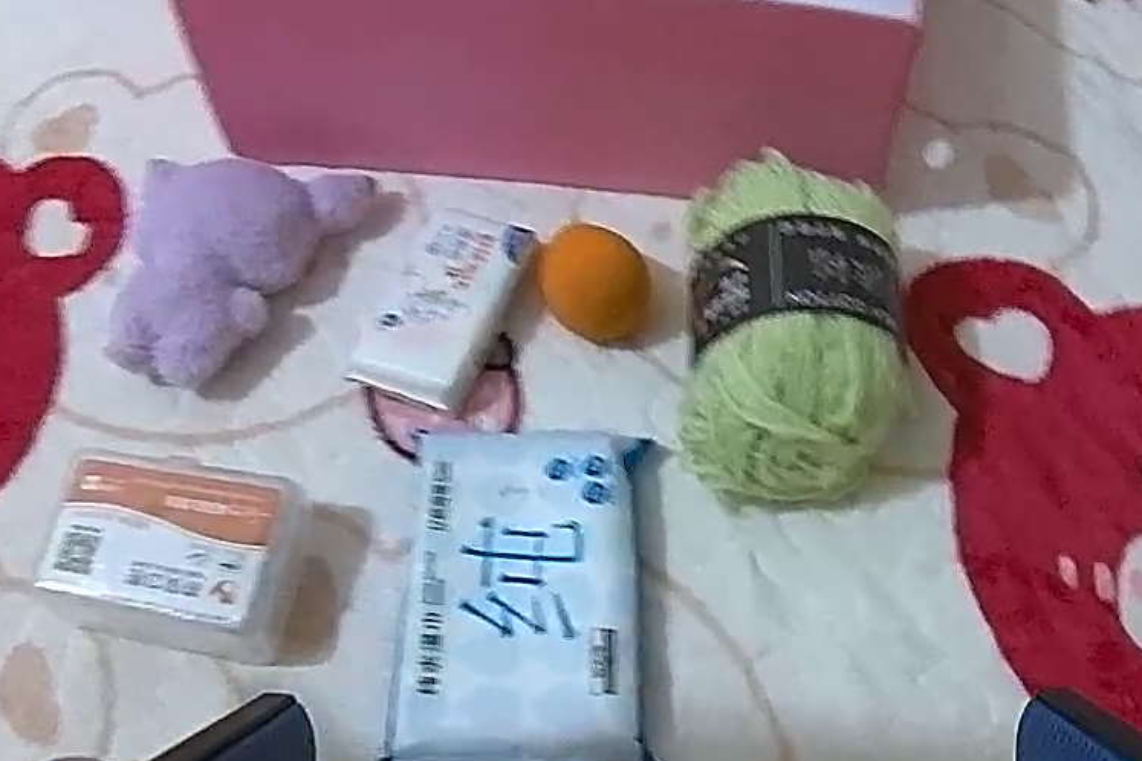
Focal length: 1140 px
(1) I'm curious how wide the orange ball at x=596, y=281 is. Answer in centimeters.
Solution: 3.9 centimeters
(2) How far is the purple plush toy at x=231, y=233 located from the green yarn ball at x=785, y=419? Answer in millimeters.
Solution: 210 millimeters
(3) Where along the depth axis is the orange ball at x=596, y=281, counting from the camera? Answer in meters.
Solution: 0.391 meters
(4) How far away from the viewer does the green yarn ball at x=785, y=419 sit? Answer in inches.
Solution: 13.7 inches
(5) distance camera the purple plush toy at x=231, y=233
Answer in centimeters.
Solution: 39.0 centimeters
